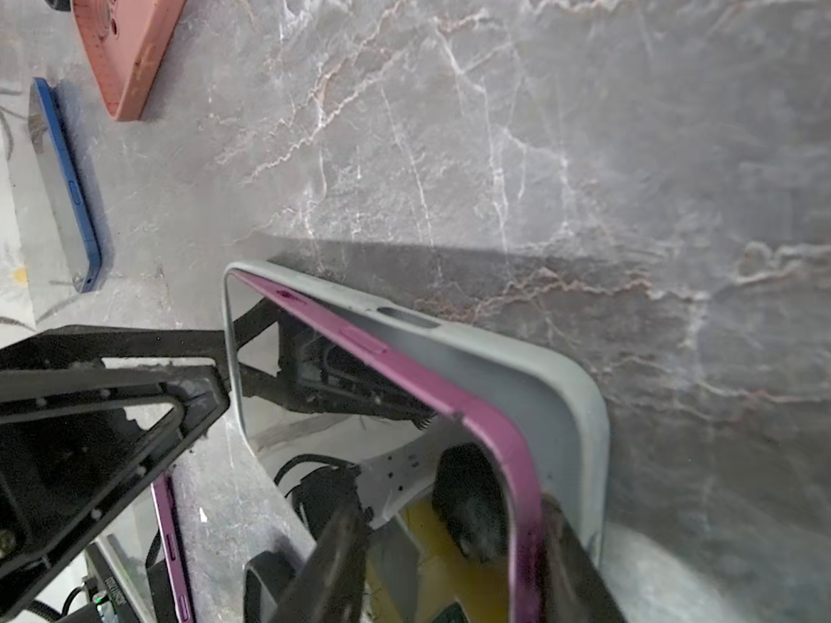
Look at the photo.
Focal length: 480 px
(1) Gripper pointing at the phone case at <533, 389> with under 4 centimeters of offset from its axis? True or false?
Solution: true
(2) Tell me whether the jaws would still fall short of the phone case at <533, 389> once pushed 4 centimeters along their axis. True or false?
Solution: false
